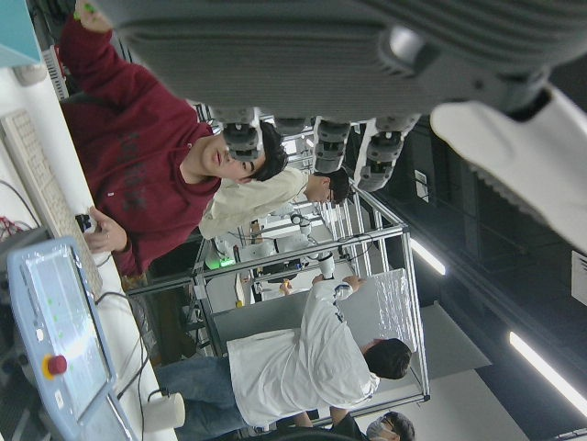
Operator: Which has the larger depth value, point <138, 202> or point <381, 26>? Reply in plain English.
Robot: It would be point <138, 202>.
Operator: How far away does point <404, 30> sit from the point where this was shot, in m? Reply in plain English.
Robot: The camera is 0.079 metres from point <404, 30>.
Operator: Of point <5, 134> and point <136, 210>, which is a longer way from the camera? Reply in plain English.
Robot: Point <136, 210>, it's more distant.
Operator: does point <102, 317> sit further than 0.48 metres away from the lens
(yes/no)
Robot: Yes
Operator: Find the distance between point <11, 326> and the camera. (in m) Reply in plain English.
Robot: Looks like 0.635 metres.
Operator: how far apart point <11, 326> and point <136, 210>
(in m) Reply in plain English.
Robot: The distance is about 0.692 metres.
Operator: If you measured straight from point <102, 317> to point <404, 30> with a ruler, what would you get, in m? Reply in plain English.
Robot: approx 1.084 metres
